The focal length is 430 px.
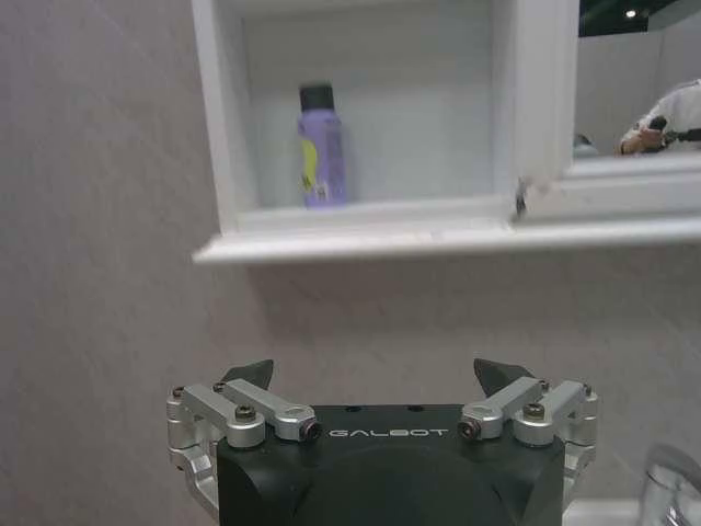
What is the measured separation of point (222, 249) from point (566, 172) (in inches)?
12.51

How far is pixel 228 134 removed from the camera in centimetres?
41.1

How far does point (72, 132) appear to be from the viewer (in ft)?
1.703

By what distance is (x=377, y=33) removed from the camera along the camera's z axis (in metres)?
0.461

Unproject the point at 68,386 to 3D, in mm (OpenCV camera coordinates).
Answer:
(-389, 162, 589)

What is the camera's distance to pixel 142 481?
2.015 feet

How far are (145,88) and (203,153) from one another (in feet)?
0.328

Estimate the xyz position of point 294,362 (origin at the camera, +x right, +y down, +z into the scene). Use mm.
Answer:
(-74, 120, 554)

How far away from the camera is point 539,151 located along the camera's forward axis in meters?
0.377

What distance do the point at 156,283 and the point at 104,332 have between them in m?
0.104

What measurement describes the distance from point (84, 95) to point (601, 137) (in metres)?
0.579

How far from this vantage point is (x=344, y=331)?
0.541m

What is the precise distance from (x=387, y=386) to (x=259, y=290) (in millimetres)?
203

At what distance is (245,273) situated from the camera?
53.6cm

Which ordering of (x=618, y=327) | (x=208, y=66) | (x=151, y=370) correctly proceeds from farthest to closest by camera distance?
(x=151, y=370) > (x=618, y=327) > (x=208, y=66)

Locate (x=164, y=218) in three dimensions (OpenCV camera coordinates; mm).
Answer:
(-231, -61, 532)

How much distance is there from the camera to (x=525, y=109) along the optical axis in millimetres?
372

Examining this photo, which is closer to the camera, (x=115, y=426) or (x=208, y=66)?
(x=208, y=66)

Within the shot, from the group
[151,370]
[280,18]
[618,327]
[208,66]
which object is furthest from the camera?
[151,370]

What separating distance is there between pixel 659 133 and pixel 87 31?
626mm

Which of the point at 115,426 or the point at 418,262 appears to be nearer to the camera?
the point at 418,262

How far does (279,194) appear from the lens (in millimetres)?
501

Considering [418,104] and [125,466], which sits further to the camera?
[125,466]
